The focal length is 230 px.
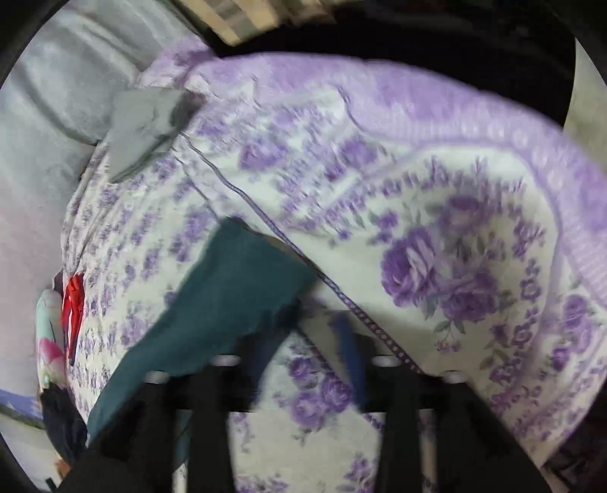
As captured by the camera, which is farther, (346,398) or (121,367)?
(121,367)

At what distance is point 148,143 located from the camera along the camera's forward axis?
35.2 centimetres

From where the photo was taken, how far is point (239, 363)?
0.077 meters

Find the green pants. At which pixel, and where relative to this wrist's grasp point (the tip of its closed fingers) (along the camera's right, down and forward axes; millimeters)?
(213, 303), offset (-69, -3, 33)

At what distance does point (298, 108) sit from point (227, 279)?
0.175 m

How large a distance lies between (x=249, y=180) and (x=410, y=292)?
0.157m

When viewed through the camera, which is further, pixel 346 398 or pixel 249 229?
pixel 249 229

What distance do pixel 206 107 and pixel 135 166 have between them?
0.707 ft

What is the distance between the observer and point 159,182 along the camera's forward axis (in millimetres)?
317

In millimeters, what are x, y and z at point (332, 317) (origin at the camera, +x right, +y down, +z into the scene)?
(15, 33, 126)

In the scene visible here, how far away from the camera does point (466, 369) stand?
0.287 ft

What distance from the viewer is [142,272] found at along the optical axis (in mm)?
248

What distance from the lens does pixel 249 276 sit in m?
0.154

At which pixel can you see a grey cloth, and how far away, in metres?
[140,125], 0.344 metres

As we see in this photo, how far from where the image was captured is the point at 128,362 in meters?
0.192

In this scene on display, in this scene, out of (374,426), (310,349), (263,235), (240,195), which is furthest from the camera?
(240,195)

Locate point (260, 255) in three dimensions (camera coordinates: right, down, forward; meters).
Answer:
(-0.030, -0.002, 0.157)

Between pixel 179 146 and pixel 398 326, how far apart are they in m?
0.413

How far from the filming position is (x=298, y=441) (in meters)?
0.107
